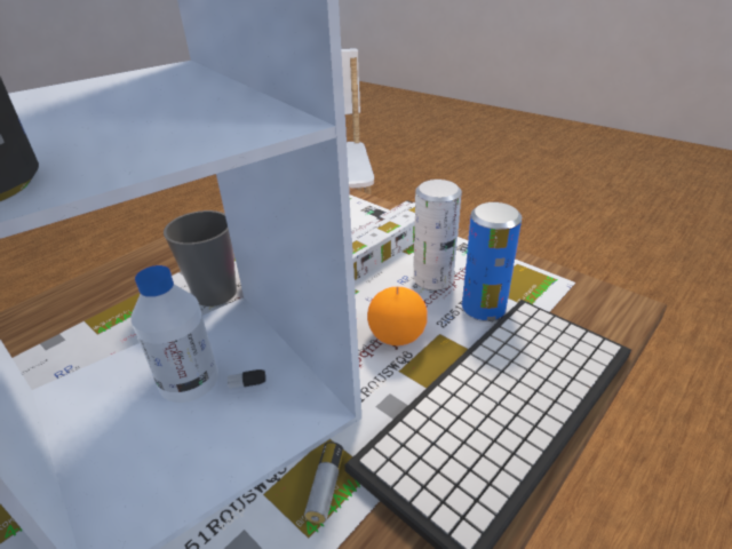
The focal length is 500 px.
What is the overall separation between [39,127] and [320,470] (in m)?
0.329

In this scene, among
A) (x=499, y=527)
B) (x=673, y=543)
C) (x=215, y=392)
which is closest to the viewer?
(x=499, y=527)

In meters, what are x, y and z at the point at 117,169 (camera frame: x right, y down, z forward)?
(-0.134, -0.056, 0.271)

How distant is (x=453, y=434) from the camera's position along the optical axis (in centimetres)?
45.2

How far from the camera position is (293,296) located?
49.2 centimetres

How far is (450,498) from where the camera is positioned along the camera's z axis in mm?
402

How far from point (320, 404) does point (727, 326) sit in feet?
6.477

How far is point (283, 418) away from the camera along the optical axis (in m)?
0.483

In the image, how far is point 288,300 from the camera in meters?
0.506

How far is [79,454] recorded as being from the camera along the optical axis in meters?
0.457

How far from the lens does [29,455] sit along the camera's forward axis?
37.6 centimetres

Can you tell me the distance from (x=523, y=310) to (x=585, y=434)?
6.27 inches

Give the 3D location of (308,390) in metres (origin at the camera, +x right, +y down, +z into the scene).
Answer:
(-0.058, 0.117, 0.509)

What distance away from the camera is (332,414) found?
48.4cm

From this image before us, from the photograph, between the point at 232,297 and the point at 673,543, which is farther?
the point at 673,543

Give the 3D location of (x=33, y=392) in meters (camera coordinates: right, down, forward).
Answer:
(-0.342, 0.122, 0.519)

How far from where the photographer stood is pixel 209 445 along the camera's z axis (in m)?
0.460

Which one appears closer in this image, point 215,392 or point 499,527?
point 499,527

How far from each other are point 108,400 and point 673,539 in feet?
4.565

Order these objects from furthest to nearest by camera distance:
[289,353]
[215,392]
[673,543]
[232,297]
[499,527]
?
1. [673,543]
2. [232,297]
3. [289,353]
4. [215,392]
5. [499,527]

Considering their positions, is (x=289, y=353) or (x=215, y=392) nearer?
(x=215, y=392)

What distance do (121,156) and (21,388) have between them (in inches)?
12.24

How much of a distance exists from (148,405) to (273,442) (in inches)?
5.51
